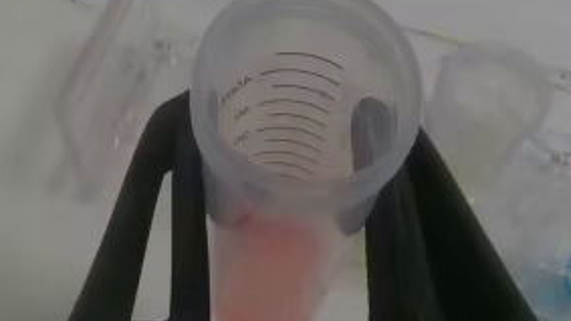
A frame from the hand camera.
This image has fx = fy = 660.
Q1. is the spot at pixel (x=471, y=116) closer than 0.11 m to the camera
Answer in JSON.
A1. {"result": false}

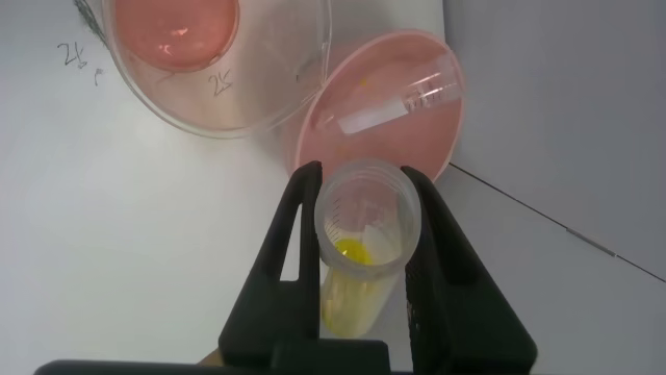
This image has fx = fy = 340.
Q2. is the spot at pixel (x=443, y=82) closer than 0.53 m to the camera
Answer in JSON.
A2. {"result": true}

